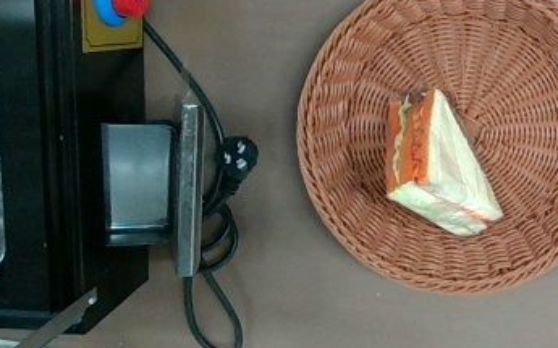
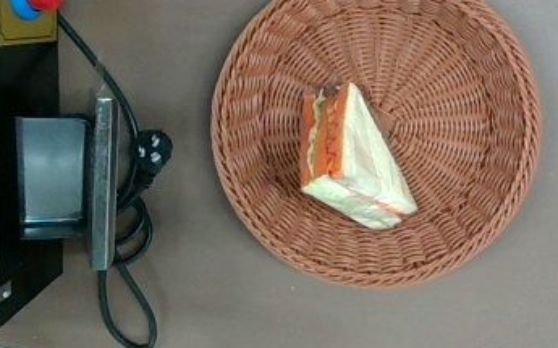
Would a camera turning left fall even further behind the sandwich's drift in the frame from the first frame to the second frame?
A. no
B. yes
A
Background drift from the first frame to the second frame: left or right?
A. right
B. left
B
